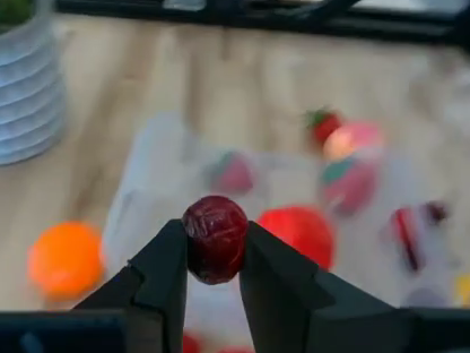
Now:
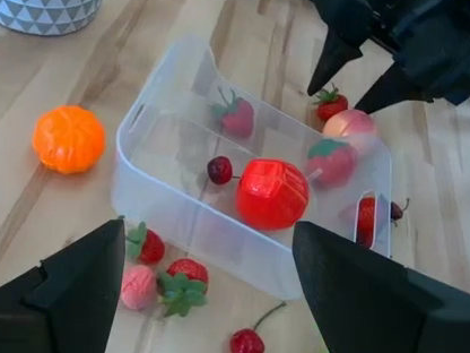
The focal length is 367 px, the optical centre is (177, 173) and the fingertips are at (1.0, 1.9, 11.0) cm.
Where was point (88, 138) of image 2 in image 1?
[85, 251]
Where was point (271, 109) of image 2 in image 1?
[265, 152]
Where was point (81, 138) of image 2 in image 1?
[78, 254]
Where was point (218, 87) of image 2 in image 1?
[204, 150]
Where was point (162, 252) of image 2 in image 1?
[197, 352]
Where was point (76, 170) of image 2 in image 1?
[82, 287]
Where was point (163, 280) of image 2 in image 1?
out of view
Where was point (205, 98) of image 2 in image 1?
[194, 166]
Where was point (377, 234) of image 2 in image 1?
[424, 243]
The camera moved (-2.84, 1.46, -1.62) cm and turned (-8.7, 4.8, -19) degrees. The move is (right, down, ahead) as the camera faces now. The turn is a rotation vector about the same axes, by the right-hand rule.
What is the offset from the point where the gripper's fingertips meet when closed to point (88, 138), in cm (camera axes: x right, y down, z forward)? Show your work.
In image 1: (85, 251)
Lens distortion: small
Without the rotation = (85, 251) rotated by (8.7, -4.8, 19) degrees = (42, 157)
Parallax in x = 42 - 88 = -46 px
Pixels from centre = 42 - 177 = -135 px
Depth = (focal length × move right - pixels from centre × move ahead) / parallax = (367 × (-2.84) - (-135) × (-1.62)) / (-46) = (-1042.28 - 218.7) / (-46) = -1260.98 / (-46) = 27.4 cm
Right of the camera = (x - centre x) × depth / focal length = (88 - 177) × 27.4 / 367 = -6.6 cm
Down from the camera = (y - centre y) × depth / focal length = (138 - 173) × 27.4 / 367 = -2.6 cm
Offset = (right, down, depth) - fingertips = (-6.6, -2.6, 27.4) - (1.0, 1.9, 11.0) = (-7.6, -4.5, 16.4) cm
Would closing now pinch that exact spot? no
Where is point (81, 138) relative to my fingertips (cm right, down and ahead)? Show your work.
In image 1: (78, 254)
Lens distortion: small
Without the rotation = (78, 254) rotated by (8.7, -4.8, 19) degrees = (34, 158)
Parallax in x = 34 - 81 = -47 px
Pixels from centre = 34 - 177 = -143 px
Depth = (focal length × move right - pixels from centre × move ahead) / parallax = (367 × (-2.84) - (-143) × (-1.62)) / (-47) = (-1042.28 - 231.66) / (-47) = -1273.94 / (-47) = 27.1 cm
Right of the camera = (x - centre x) × depth / focal length = (81 - 177) × 27.1 / 367 = -7.1 cm
Down from the camera = (y - centre y) × depth / focal length = (138 - 173) × 27.1 / 367 = -2.6 cm
Offset = (right, down, depth) - fingertips = (-7.1, -2.6, 27.1) - (1.0, 1.9, 11.0) = (-8.1, -4.5, 16.1) cm
Would closing now pinch that exact spot? no
